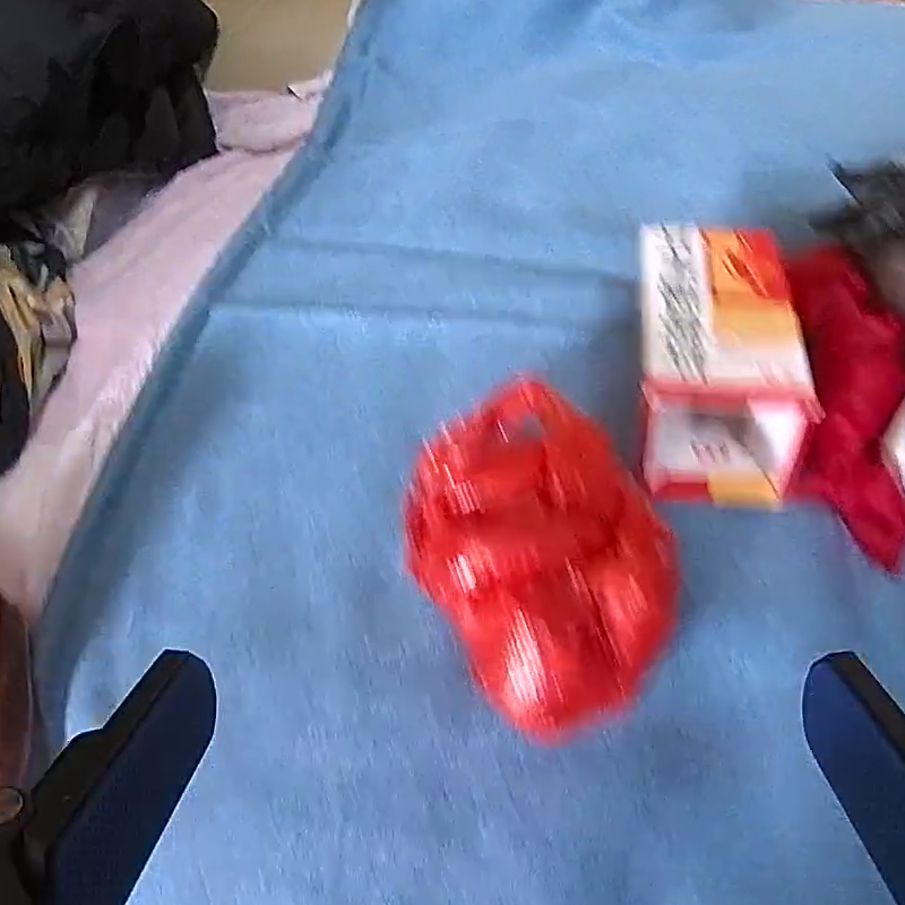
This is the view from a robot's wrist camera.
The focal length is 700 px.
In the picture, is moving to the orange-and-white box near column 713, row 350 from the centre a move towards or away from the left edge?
Away from
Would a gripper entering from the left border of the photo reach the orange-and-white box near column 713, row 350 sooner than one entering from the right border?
No
